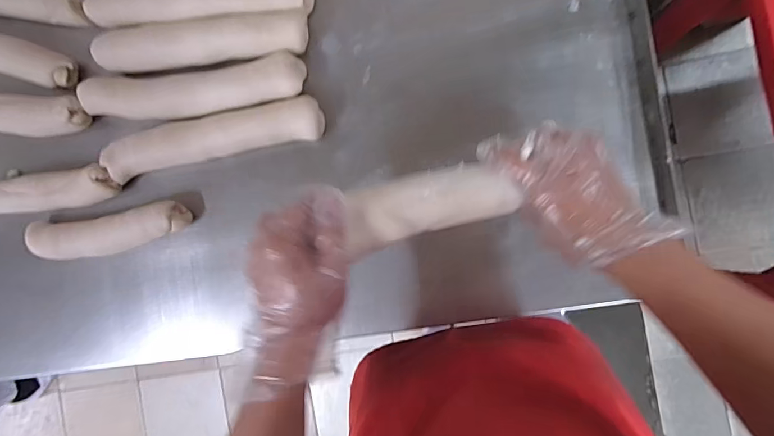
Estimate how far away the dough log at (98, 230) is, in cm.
56.5
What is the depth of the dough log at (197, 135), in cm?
54.4
